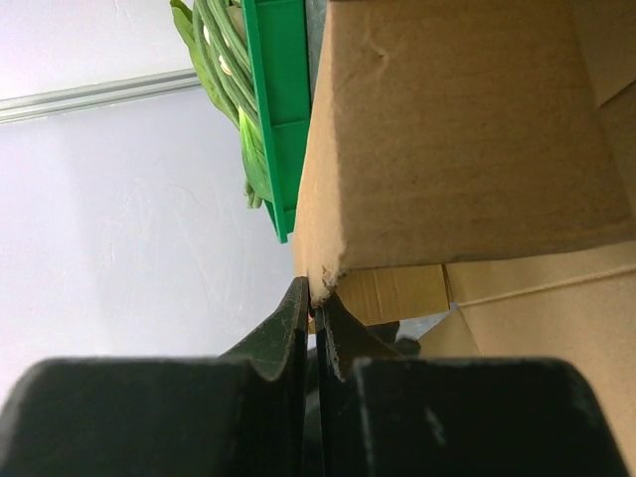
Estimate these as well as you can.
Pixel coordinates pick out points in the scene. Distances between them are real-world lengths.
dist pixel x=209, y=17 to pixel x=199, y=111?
17.2 in.
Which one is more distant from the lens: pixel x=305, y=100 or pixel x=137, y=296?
Pixel x=137, y=296.
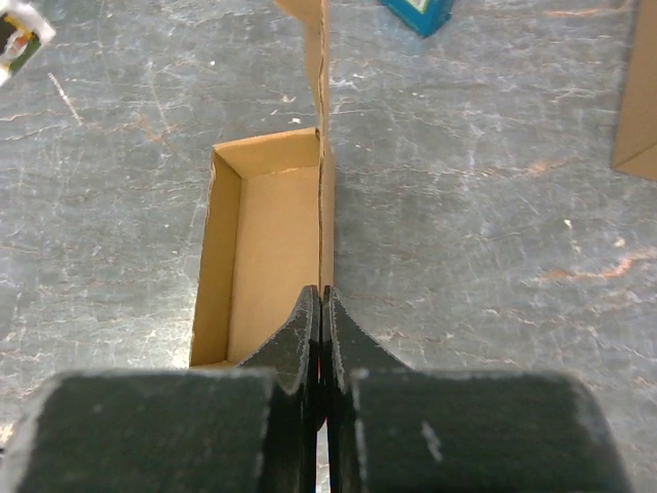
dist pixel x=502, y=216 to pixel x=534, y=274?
2.3 in.
